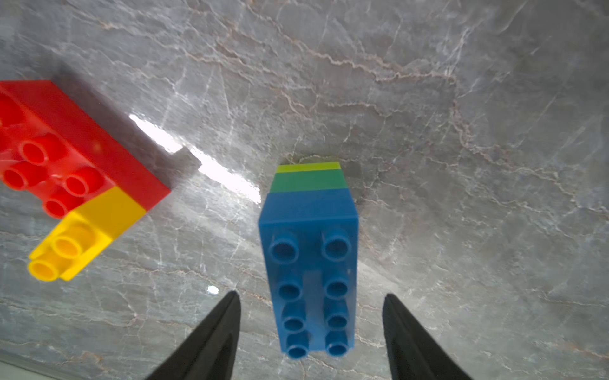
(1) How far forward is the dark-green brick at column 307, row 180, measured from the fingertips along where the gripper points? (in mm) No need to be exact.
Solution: 19 millimeters
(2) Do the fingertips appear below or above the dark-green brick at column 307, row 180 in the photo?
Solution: below
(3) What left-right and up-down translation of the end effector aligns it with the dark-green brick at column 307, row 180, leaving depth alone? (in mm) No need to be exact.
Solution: left: 1 millimeter; up: 49 millimeters
